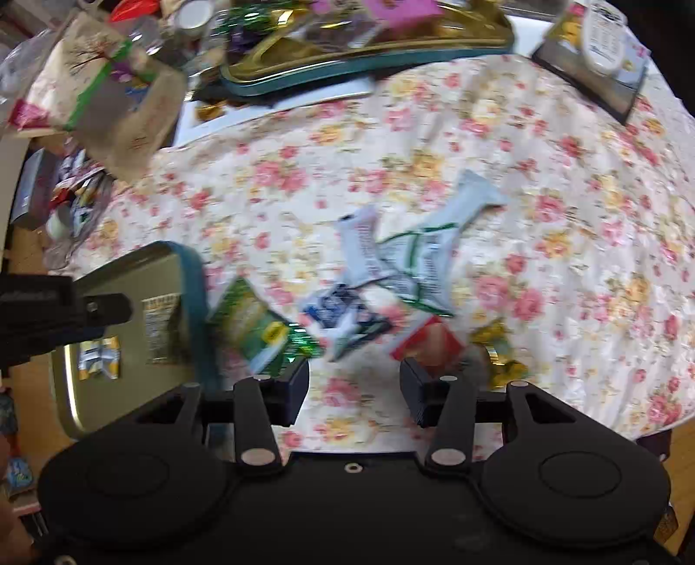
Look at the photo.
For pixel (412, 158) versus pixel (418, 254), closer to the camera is pixel (418, 254).
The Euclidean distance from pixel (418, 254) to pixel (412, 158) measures nine centimetres.
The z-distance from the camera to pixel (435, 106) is twenty-four centimetres.
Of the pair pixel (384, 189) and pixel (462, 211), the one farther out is pixel (384, 189).
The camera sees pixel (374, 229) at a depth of twenty-five centimetres.
